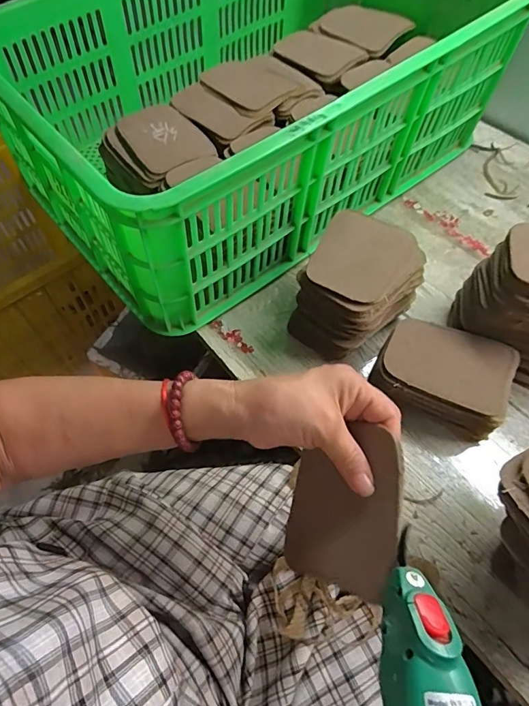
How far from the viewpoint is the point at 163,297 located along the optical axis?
1.468 feet

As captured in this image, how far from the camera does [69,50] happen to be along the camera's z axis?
0.595m

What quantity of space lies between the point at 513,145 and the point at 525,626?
693 mm

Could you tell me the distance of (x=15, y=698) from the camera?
0.130m

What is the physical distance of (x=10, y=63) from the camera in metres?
0.571

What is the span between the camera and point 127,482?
0.413 metres

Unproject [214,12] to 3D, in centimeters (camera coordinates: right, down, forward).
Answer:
(-9.3, -55.3, 73.5)

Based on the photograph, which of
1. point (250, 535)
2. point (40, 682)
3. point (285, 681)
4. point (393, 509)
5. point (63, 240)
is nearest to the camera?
point (40, 682)

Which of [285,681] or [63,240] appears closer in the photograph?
[285,681]

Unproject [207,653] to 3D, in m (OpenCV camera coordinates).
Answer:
(-0.049, 0.253, 0.325)

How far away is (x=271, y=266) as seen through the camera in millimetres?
557

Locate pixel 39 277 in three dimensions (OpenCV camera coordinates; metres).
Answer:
(-0.434, -0.140, 0.761)

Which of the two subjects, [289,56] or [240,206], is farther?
[289,56]

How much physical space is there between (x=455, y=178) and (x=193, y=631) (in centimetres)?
69.4

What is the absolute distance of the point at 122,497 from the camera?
0.402m

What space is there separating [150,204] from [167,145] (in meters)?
0.239

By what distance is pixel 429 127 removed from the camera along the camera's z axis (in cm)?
60.4

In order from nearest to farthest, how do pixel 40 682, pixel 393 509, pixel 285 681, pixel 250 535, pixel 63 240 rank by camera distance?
1. pixel 40 682
2. pixel 393 509
3. pixel 285 681
4. pixel 250 535
5. pixel 63 240

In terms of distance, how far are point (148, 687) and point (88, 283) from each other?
110.9 centimetres

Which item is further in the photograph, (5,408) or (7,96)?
(7,96)

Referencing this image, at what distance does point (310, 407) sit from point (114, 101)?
0.678 meters

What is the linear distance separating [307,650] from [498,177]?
69.0cm

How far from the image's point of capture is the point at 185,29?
0.718m
